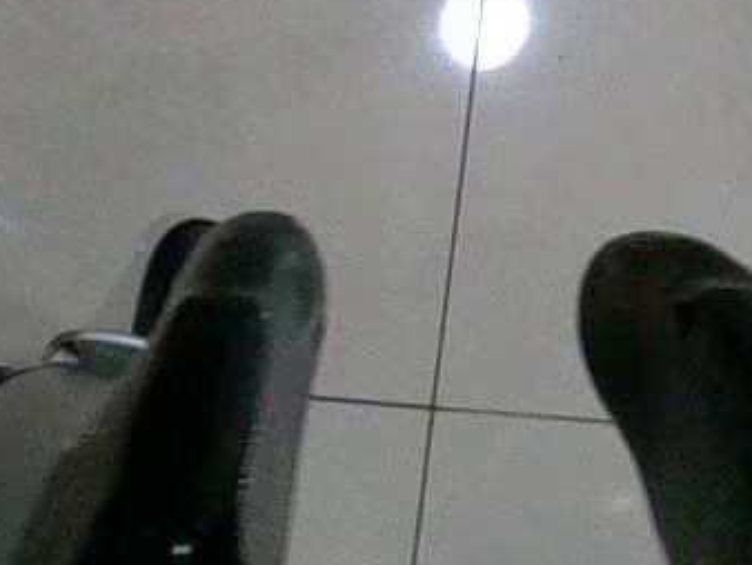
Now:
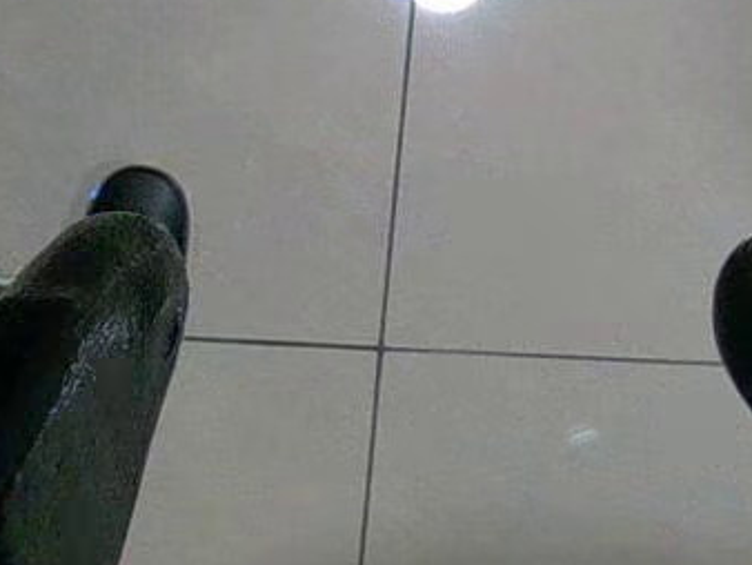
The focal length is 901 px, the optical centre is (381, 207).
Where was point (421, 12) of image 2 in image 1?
[482, 76]
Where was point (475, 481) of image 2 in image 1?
[523, 545]
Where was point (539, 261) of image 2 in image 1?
hidden
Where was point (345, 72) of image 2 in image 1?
[406, 131]
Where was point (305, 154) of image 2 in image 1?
[364, 211]
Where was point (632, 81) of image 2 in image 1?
[688, 146]
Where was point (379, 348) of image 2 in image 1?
[431, 407]
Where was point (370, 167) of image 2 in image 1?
[427, 226]
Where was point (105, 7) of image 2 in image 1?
[175, 63]
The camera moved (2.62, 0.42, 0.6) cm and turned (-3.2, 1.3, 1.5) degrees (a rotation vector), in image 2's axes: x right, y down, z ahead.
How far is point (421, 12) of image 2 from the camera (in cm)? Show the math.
Same point in image 1: (482, 76)
Lens distortion: small
Corrected for the turn = (482, 76) rotated by (3.2, -1.3, -1.5) degrees = (458, 22)
Parallax in x = 458 − 421 = 37 px
Pixels from centre = 458 − 381 = 77 px
Depth = (focal length × move right − pixels from centre × move ahead) ÷ parallax = (901 × 2.62 − 77 × 0.6) ÷ 37 = (2360.62 − 46.2) ÷ 37 = 2314.42 ÷ 37 = 62.6 cm
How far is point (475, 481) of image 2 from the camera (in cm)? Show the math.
Same point in image 1: (523, 545)
Lens distortion: small
Corrected for the turn = (523, 545) rotated by (3.2, -1.3, -1.5) degrees = (508, 484)
Parallax in x = 508 − 475 = 33 px
Pixels from centre = 508 − 381 = 127 px
Depth = (focal length × move right − pixels from centre × move ahead) ÷ parallax = (901 × 2.62 − 127 × 0.6) ÷ 33 = (2360.62 − 76.2) ÷ 33 = 2284.42 ÷ 33 = 69.2 cm
